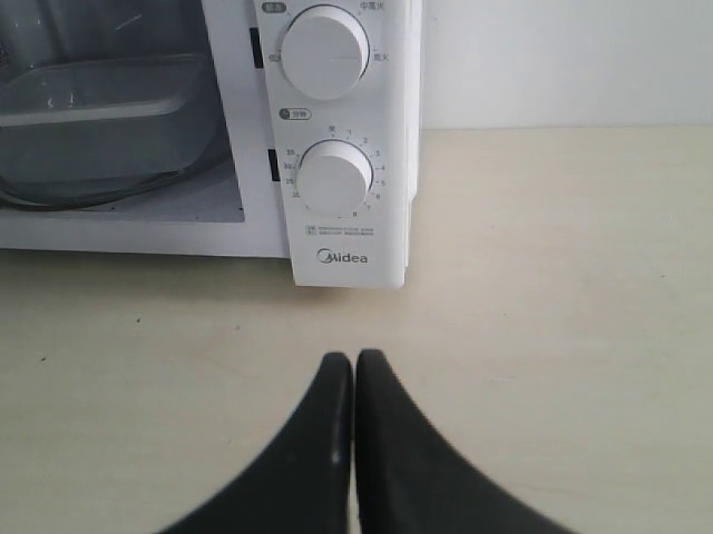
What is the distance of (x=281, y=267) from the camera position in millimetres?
441

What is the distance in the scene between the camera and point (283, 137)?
326 millimetres

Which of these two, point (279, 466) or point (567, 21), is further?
point (567, 21)

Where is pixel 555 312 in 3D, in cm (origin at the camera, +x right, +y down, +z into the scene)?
(13.9, 4.7, 38.2)

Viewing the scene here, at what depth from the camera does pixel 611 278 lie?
41.0 cm

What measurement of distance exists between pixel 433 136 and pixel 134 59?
1.069ft

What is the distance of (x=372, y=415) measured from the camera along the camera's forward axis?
89mm

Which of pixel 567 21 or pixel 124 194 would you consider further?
pixel 567 21

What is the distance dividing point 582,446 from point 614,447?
1.6cm

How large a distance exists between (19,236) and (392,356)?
0.315 meters

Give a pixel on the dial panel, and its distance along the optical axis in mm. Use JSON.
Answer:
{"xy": [335, 179], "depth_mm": 322}

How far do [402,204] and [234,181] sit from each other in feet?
0.557

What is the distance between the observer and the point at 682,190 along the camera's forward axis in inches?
19.98

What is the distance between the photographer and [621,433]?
0.301m

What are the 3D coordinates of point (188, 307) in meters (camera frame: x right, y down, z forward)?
(-0.123, 0.047, 0.407)

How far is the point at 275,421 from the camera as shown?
1.046 feet

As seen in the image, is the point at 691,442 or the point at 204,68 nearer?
the point at 691,442

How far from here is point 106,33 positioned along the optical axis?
21.65 inches
